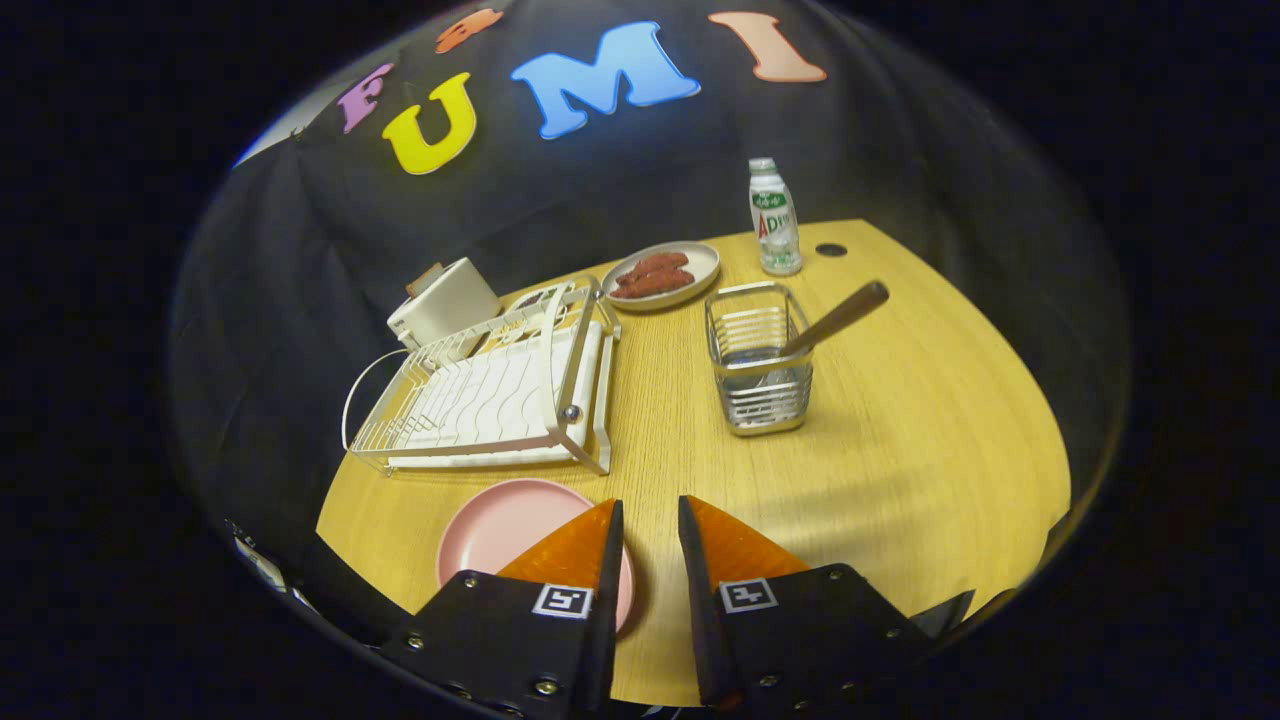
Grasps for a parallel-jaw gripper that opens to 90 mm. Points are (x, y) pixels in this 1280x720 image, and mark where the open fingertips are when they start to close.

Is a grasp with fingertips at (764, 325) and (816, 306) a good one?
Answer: Yes

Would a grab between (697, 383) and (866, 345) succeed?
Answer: No

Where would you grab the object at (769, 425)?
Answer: [[704, 369], [821, 343]]

